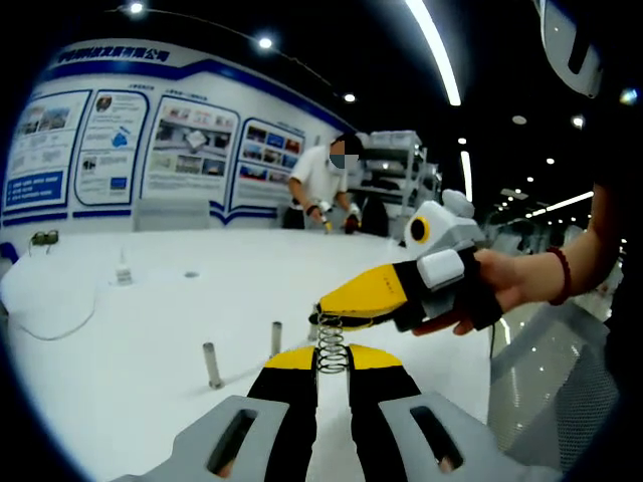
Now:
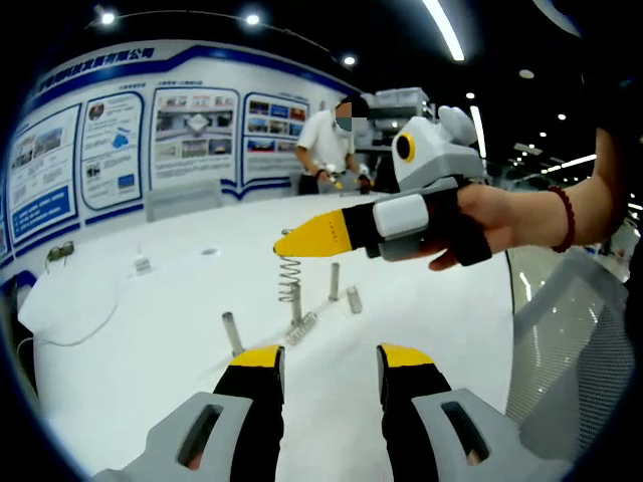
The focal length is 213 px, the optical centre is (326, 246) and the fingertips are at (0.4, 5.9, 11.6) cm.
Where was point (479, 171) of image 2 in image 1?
[481, 235]
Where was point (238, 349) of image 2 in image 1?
[215, 380]
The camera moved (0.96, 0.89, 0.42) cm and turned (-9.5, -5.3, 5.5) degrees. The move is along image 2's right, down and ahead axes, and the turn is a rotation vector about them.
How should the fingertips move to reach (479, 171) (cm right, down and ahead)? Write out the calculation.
Same point in image 1: (481, 235)
Lens distortion: too large to triangulate
Depth ≈ 13.4 cm
Right of the camera ≈ 12.6 cm
Down from the camera ≈ -6.2 cm
From the fingertips = (right, down, depth) − fingertips = (12.6, -6.2, 13.4) − (0.4, 5.9, 11.6) = (12.2, -12.1, 1.8) cm
Between the fingers? no
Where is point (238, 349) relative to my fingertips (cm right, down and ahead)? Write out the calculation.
Same point in image 1: (215, 380)
Lens distortion: too large to triangulate
Depth ≈ 19.2 cm
Right of the camera ≈ -9.3 cm
Down from the camera ≈ 10.9 cm
From the fingertips = (right, down, depth) − fingertips = (-9.3, 10.9, 19.2) − (0.4, 5.9, 11.6) = (-9.7, 5.0, 7.6) cm
Between the fingers? no
